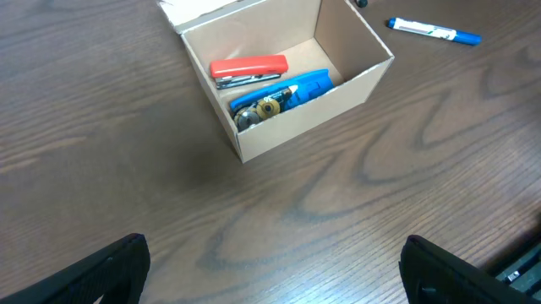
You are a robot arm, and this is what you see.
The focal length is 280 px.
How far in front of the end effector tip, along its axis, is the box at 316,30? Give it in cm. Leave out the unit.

37.1

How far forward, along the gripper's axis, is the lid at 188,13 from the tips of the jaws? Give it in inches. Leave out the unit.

15.3

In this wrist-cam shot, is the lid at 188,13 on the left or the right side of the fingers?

left

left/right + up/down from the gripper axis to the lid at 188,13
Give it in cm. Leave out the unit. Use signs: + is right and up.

[-12.6, 8.0]

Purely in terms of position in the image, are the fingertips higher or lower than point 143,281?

higher

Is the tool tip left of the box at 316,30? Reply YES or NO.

YES

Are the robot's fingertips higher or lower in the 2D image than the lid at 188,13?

lower

